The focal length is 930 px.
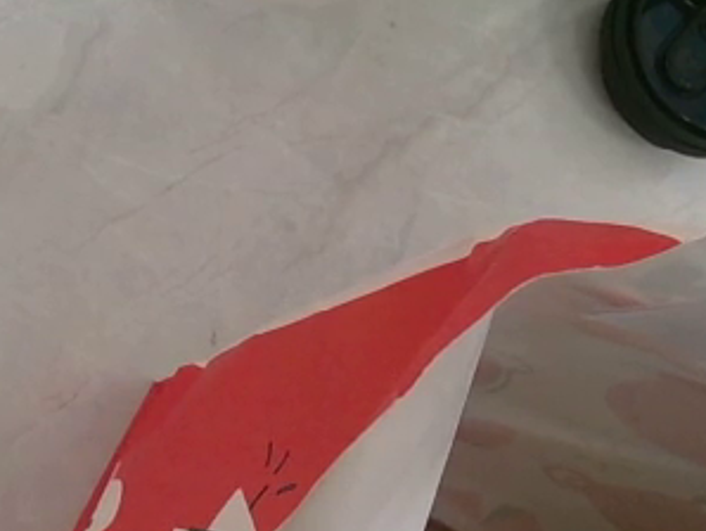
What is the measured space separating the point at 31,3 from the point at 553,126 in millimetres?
223

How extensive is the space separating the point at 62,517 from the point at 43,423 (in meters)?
0.032

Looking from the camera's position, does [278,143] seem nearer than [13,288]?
No

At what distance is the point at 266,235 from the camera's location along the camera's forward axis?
13.87 inches

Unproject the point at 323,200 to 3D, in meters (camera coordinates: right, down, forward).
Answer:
(-0.012, -0.025, 0.365)

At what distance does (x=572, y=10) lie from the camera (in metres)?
0.434

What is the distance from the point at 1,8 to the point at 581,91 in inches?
9.81

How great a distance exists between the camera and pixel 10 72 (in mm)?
323

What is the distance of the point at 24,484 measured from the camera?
11.81 inches

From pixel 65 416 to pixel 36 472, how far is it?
0.83 inches

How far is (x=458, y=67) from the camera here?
1.321ft

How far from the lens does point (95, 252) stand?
32.4 cm

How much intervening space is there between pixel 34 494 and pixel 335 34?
0.694ft

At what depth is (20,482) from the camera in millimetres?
299

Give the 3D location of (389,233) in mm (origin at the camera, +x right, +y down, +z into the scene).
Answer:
(14, -12, 374)

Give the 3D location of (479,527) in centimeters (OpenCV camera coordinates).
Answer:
(4.1, 8.5, 30.3)

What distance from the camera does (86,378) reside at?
315mm

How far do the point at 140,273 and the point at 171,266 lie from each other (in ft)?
0.038

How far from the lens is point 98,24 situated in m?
0.339
